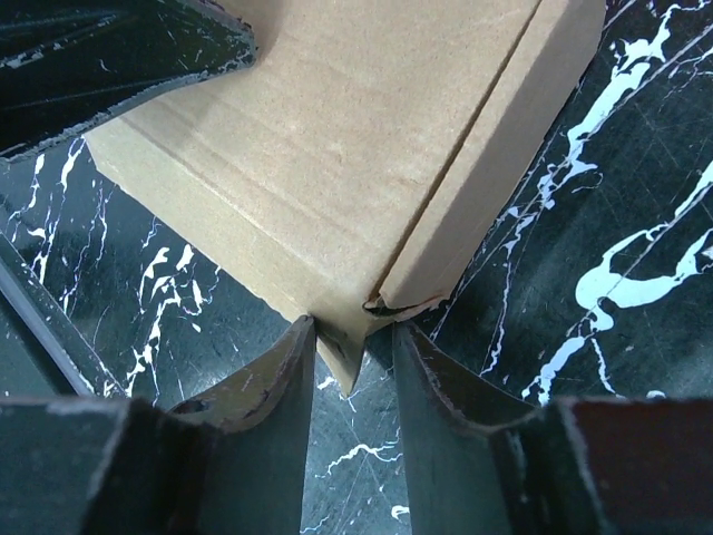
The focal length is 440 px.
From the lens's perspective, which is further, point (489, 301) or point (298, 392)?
point (489, 301)

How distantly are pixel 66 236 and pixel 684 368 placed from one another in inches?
12.48

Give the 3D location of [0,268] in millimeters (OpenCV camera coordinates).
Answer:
(-259, -3, 310)

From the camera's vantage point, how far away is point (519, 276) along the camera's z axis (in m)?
0.14

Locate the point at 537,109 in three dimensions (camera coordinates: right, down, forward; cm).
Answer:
(4.8, -4.4, 11.7)

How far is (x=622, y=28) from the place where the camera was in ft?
0.43

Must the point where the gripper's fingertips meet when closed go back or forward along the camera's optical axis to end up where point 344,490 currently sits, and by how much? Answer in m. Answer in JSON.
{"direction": "forward", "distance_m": 0.023}

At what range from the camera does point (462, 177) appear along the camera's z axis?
10.6 centimetres

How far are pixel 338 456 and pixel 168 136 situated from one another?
0.441 ft

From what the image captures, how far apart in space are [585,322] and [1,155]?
16.8 cm

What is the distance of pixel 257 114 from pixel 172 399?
6.21 inches

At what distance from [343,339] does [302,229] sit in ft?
0.12

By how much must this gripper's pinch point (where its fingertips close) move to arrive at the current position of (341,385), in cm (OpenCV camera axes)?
(-0.5, 2.1, 0.8)

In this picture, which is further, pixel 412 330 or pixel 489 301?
pixel 489 301

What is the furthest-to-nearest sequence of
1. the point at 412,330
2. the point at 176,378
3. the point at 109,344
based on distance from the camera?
the point at 109,344
the point at 176,378
the point at 412,330

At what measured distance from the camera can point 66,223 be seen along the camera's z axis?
10.65 inches

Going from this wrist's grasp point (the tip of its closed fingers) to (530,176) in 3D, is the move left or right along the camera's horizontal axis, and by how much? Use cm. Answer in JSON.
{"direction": "right", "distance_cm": 5.8}

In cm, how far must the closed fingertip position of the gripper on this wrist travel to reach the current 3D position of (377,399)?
3.5

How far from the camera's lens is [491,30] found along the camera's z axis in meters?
0.10

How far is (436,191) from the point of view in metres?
0.11

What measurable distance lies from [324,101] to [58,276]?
0.794 ft

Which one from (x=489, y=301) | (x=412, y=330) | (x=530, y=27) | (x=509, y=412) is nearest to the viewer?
(x=509, y=412)

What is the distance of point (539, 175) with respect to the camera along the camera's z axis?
142 millimetres

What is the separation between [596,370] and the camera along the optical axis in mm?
132

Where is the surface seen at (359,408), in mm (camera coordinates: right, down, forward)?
(-1, 53, 170)

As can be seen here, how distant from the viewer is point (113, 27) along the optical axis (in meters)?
0.10
